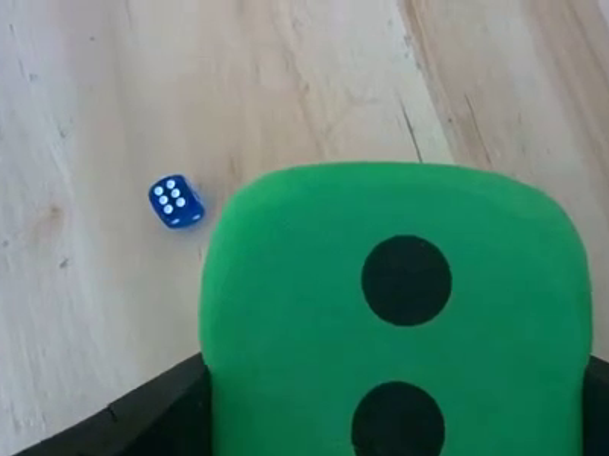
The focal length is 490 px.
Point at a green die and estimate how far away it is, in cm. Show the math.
Pixel: (395, 319)
Edges: (204, 355), (588, 355)
Span in the image = 588 − 204 = 384 px
True span ≈ 7.1 cm
Depth = focal length × true span / span in the image = 490 × 7.1 / 384 = 9.1 cm
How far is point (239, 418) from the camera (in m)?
0.09
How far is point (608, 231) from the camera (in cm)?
17.2
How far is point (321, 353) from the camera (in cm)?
9.0
